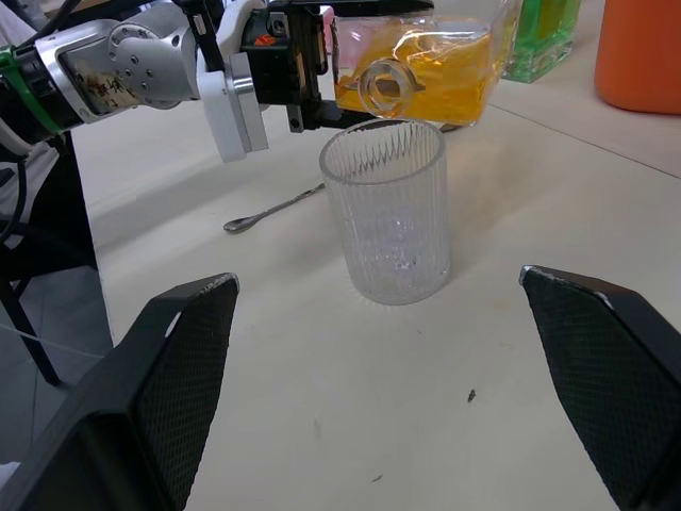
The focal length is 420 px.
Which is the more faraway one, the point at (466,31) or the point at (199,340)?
The point at (466,31).

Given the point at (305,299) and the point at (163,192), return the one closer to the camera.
The point at (305,299).

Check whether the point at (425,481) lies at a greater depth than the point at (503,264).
Nope.

